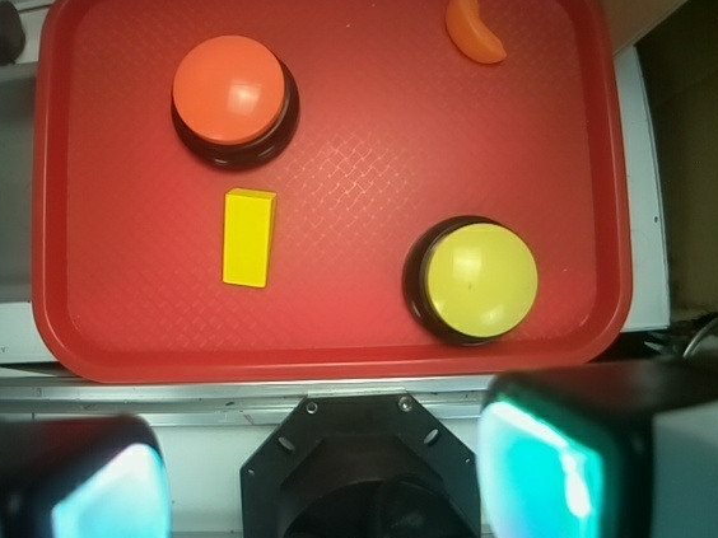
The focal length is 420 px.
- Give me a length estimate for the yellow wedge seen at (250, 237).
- 6.1cm
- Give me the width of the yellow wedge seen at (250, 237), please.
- 3.0cm
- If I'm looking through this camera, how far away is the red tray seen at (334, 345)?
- 28.3cm
